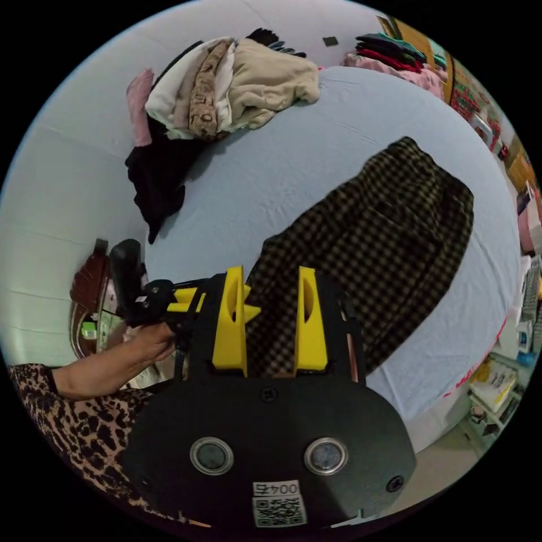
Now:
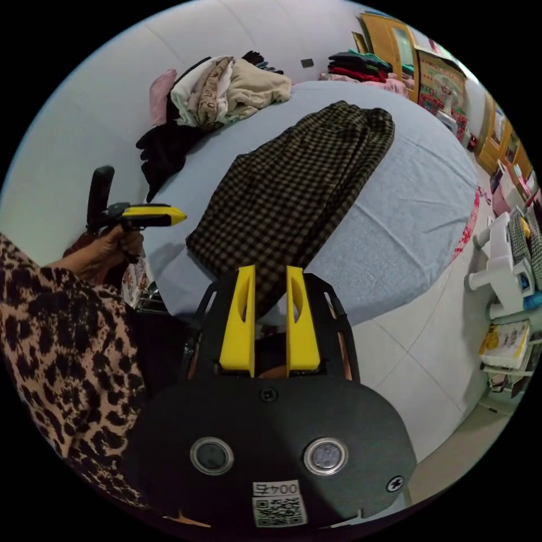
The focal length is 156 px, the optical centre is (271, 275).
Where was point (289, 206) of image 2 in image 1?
hidden
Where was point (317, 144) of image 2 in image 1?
[366, 252]
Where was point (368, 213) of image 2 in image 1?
[386, 374]
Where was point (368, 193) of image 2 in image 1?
[397, 351]
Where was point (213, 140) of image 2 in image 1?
[217, 160]
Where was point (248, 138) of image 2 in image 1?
[263, 181]
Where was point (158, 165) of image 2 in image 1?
[152, 207]
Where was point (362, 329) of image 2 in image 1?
hidden
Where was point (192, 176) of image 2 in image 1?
[195, 233]
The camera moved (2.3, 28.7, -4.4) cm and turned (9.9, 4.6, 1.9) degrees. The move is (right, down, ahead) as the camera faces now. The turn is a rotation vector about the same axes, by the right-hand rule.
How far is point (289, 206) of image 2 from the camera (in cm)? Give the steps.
In image 1: hidden, so can't triangulate
Depth ≈ 25.0 cm
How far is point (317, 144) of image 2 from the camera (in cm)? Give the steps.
In image 1: (366, 252)
Lens distortion: too large to triangulate
Depth ≈ 26.6 cm
